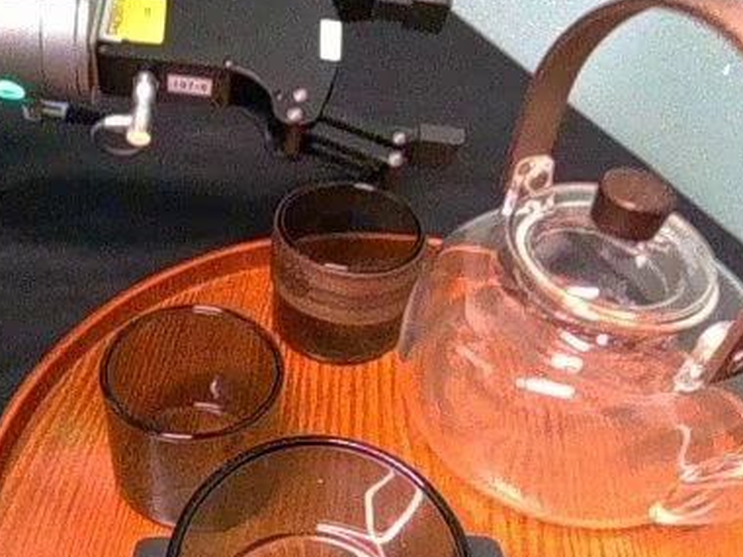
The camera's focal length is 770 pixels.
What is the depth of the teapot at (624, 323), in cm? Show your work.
Physical size ≈ 18.4 cm
Edge pixels: (613, 3), (632, 524)
Size in the image = √((632 − 613)² + (524 − 3)²) = 521 px
Distance from the camera = focal length × physical size ÷ size in the image = 770 × 18.4 ÷ 521 = 27.2 cm
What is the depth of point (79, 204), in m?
0.454
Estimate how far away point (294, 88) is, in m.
0.305
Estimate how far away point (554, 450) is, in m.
0.277
